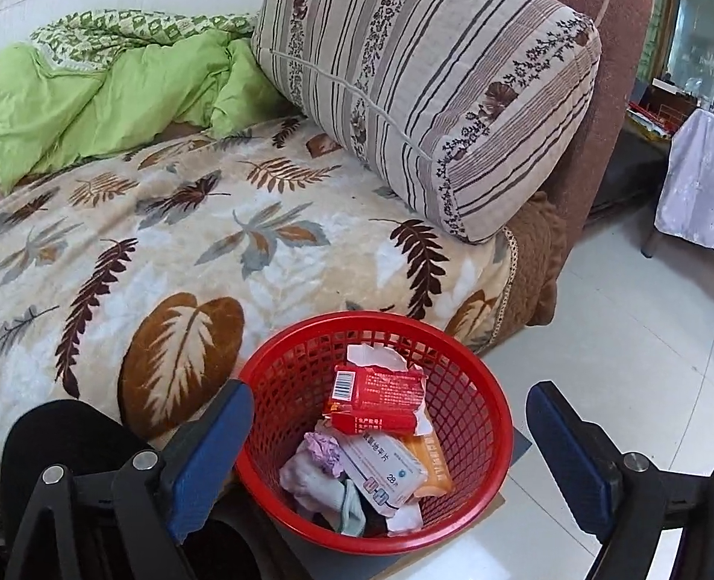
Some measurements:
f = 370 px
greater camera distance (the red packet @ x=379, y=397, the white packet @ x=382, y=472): the red packet
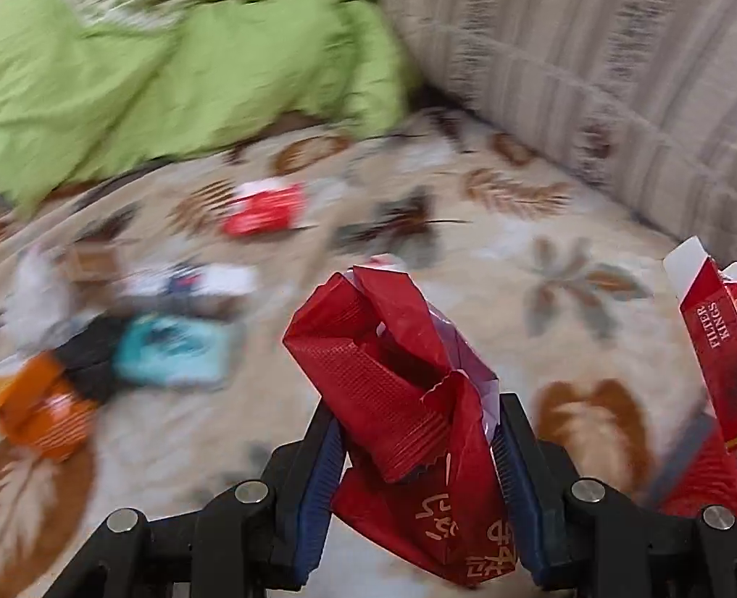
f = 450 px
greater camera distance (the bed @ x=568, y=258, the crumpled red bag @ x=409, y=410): the bed
